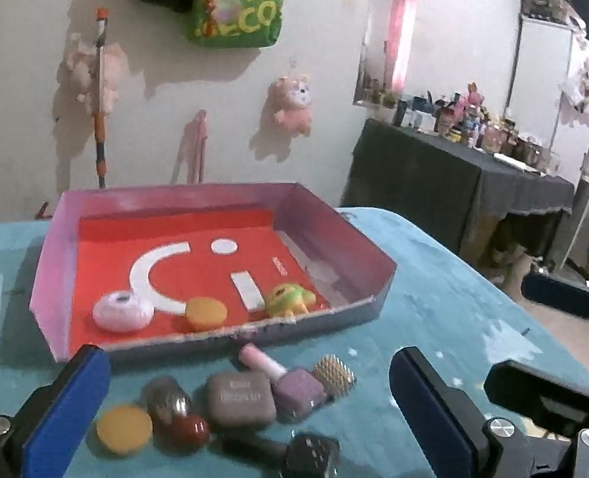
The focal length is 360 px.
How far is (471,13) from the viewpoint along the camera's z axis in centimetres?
162.9

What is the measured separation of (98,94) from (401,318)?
108.6 centimetres

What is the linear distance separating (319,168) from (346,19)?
695 mm

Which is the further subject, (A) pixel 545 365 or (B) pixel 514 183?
(B) pixel 514 183

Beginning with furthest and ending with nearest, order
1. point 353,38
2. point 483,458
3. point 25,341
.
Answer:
1. point 353,38
2. point 25,341
3. point 483,458

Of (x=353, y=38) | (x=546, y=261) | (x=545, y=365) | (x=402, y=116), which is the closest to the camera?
(x=545, y=365)

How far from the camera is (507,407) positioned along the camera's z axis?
0.103 metres

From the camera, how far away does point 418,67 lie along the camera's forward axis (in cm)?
164.4

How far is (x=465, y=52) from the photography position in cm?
173.9

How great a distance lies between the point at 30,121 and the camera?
38.42 inches

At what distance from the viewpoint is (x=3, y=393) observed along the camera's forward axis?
0.629 ft

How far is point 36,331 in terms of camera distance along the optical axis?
25.7 cm

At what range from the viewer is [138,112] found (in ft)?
3.818

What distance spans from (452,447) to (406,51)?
1.844m

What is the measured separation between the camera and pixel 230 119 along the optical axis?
53.02 inches

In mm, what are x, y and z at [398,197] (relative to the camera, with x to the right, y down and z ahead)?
(439, -174, 1486)

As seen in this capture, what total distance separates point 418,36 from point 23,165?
1846 millimetres

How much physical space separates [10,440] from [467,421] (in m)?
0.104

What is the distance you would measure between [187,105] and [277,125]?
0.388m

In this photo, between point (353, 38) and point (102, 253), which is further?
point (353, 38)

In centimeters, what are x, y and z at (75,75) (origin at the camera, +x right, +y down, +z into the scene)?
(-68.9, -54.4, 93.4)

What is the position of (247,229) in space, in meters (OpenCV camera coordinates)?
(-0.062, -0.013, 0.484)
